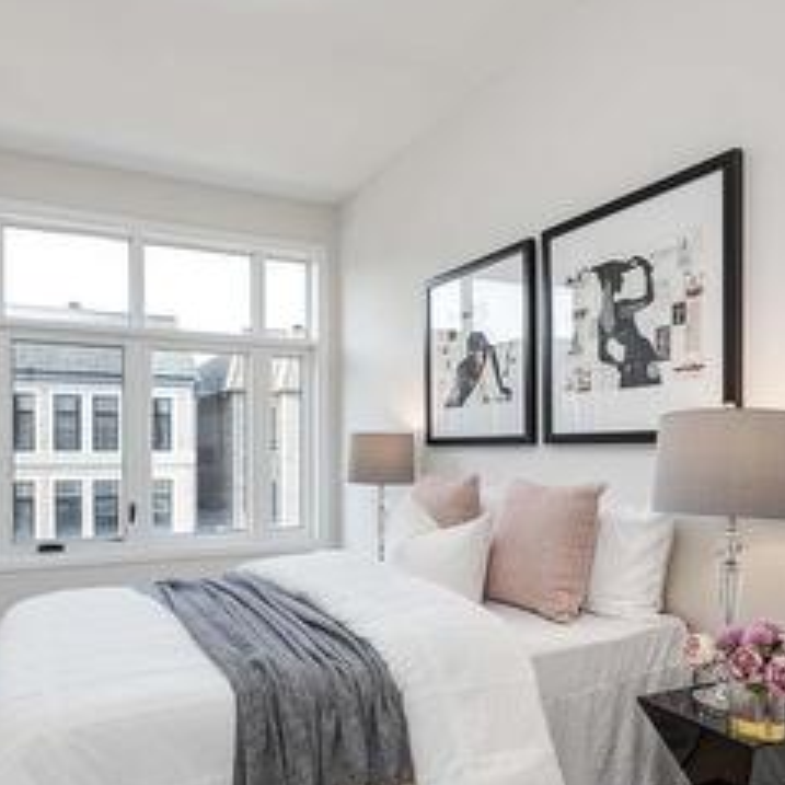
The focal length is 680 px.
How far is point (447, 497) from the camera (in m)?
3.035
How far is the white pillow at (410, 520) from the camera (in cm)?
300.6
